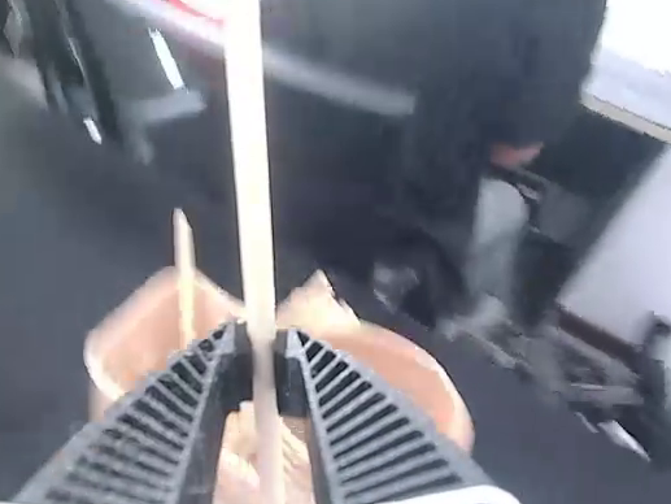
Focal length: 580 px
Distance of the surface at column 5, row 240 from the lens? 46.6 cm.
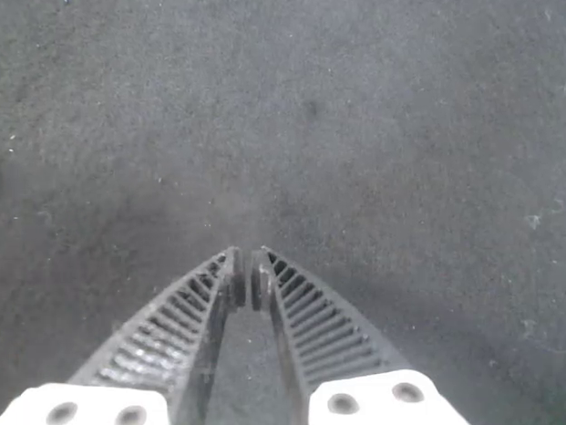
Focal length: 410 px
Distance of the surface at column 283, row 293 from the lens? 11.4 cm.
